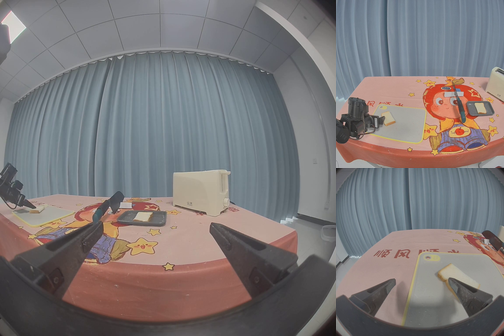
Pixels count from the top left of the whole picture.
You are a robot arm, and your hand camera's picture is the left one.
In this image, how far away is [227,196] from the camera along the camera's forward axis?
0.412 metres

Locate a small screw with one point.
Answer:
(255, 276)

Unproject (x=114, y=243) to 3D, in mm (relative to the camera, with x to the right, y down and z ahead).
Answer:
(-115, 169, 209)

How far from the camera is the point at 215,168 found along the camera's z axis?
1.276m

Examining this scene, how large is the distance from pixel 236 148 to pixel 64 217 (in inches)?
64.71

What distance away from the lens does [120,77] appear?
49.29 inches

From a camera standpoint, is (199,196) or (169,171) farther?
(169,171)

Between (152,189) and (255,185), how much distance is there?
51.82 inches

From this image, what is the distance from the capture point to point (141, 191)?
3.964 ft

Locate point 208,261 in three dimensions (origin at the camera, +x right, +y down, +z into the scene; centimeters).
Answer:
(7.4, 16.0, 15.9)

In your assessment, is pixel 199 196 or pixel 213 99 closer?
pixel 199 196

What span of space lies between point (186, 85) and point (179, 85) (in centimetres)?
9.8

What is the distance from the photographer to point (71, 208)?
1.283ft

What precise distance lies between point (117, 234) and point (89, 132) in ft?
4.613

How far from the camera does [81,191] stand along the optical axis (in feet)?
3.797

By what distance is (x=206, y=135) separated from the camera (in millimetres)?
1293

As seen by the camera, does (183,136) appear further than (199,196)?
Yes

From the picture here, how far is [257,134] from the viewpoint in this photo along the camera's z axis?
4.364 feet
